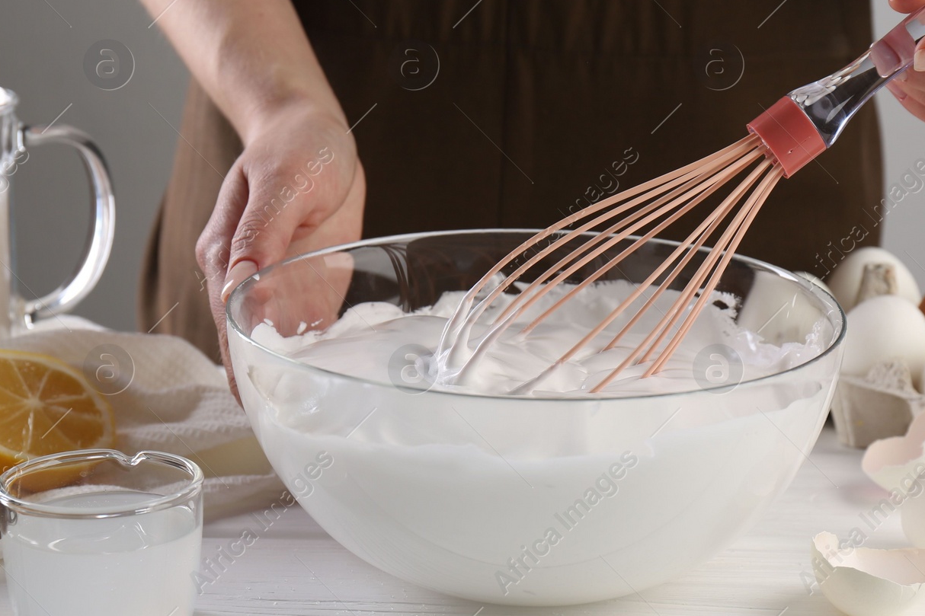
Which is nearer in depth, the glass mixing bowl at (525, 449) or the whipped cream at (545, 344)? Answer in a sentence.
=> The nearer to the camera, of the glass mixing bowl at (525, 449) and the whipped cream at (545, 344), is the glass mixing bowl.
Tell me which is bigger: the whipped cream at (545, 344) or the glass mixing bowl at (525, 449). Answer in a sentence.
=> Between the glass mixing bowl at (525, 449) and the whipped cream at (545, 344), the bigger item is the whipped cream.
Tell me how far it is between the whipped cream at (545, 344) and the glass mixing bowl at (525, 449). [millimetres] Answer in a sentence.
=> A string stretched from the whipped cream at (545, 344) to the glass mixing bowl at (525, 449) would measure 126 millimetres.
